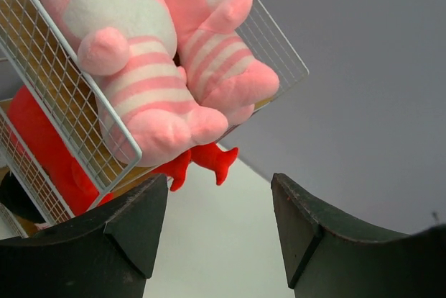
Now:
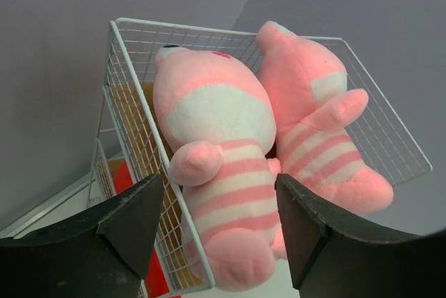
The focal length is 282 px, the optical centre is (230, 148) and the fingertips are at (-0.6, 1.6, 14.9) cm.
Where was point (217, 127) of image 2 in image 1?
[119, 22]
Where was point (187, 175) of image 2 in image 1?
[99, 59]
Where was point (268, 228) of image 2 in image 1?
[182, 112]
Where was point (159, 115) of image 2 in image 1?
[53, 14]
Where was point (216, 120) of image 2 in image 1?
[117, 15]
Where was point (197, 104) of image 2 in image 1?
out of view
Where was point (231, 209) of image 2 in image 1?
[147, 94]
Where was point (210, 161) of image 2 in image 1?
[119, 44]
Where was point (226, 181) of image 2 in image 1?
[137, 71]
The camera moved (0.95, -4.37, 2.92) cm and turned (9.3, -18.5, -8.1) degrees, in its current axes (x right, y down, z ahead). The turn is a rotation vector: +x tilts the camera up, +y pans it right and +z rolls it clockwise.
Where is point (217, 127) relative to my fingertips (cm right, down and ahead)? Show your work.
Match in image 1: (119, 22)
Lens distortion: small
Corrected for the turn = (119, 22) rotated by (-9.3, 18.5, 8.1) degrees = (232, 73)
Parallax in y = 73 - 127 = -54 px
Pixels from centre = 73 - 148 = -75 px
Depth = (focal length × move down - pixels from centre × move ahead) / parallax = (282 × (-4.37) - (-75) × 2.92) / (-54) = (-1232.34 - (-219)) / (-54) = -1013.34 / (-54) = 18.8 cm
Right of the camera = (x - centre x) × depth / focal length = (217 - 230) × 18.8 / 282 = -0.9 cm
Down from the camera = (y - centre y) × depth / focal length = (127 - 148) × 18.8 / 282 = -1.4 cm
From the fingertips = (right, down, depth) - fingertips = (-0.9, -1.4, 18.8) - (-0.6, 1.6, 14.9) = (-0.3, -3.0, 3.9) cm
Would closing now pinch that exact spot? no
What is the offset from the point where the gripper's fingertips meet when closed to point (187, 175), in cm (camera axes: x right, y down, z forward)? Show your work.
Match in image 1: (99, 59)
Lens distortion: small
Corrected for the turn = (99, 59) rotated by (-9.3, 18.5, 8.1) degrees = (210, 103)
Parallax in y = 103 - 175 = -72 px
Pixels from centre = 103 - 148 = -45 px
Depth = (focal length × move down - pixels from centre × move ahead) / parallax = (282 × (-4.37) - (-45) × 2.92) / (-72) = (-1232.34 - (-131.4)) / (-72) = -1100.94 / (-72) = 15.3 cm
Right of the camera = (x - centre x) × depth / focal length = (187 - 230) × 15.3 / 282 = -2.3 cm
Down from the camera = (y - centre y) × depth / focal length = (175 - 148) × 15.3 / 282 = 1.5 cm
From the fingertips = (right, down, depth) - fingertips = (-2.3, 1.5, 15.3) - (-0.6, 1.6, 14.9) = (-1.7, -0.1, 0.4) cm
Would closing now pinch that exact spot? yes
